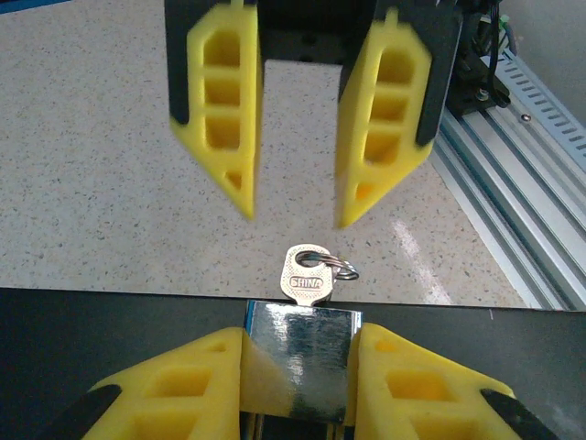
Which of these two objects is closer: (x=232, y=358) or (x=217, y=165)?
(x=232, y=358)

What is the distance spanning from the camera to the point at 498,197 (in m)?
0.339

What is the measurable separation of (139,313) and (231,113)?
68 millimetres

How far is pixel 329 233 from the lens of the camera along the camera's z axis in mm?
321

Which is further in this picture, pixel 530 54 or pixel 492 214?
pixel 530 54

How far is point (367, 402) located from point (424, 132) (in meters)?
0.079

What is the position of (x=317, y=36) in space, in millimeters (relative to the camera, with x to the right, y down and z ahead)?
(10, -72, 140)

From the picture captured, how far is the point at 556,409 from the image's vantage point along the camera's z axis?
101 millimetres

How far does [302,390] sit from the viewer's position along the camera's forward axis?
0.268ft

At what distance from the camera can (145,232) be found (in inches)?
12.69

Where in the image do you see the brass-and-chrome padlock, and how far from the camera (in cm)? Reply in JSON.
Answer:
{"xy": [302, 352], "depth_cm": 8.5}

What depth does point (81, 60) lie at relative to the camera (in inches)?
17.11

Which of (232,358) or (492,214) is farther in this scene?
(492,214)

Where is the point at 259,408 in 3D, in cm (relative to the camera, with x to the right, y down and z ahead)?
(-0.8, 4.3, 8.1)

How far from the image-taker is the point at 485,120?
0.384 m

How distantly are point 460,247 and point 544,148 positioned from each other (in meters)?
0.159

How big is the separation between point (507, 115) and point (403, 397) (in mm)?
408

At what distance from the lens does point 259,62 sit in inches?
4.56
